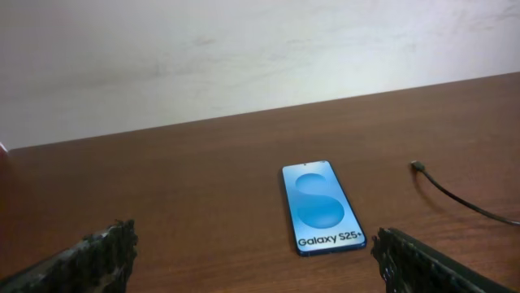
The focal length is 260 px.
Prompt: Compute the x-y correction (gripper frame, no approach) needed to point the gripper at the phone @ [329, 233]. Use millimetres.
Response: right by 78, then down by 144

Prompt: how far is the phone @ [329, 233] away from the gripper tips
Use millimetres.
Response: 223

